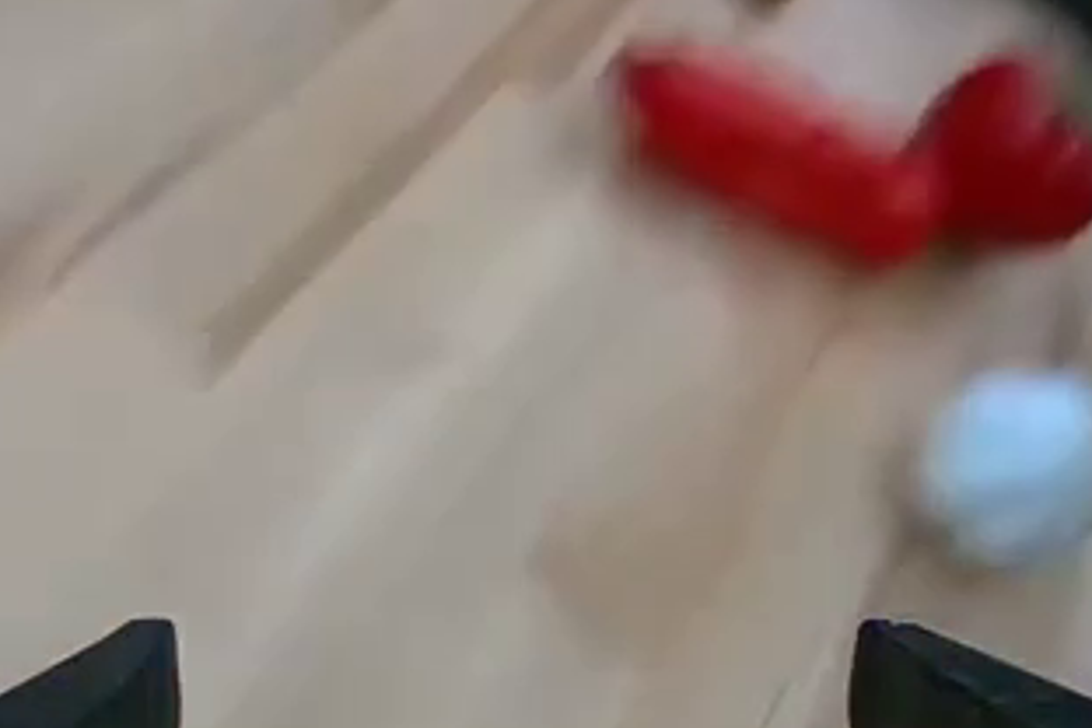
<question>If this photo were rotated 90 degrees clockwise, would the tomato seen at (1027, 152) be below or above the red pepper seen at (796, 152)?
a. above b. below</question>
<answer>b.</answer>
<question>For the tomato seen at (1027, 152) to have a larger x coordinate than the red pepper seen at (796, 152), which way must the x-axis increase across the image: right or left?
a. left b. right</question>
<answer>b.</answer>
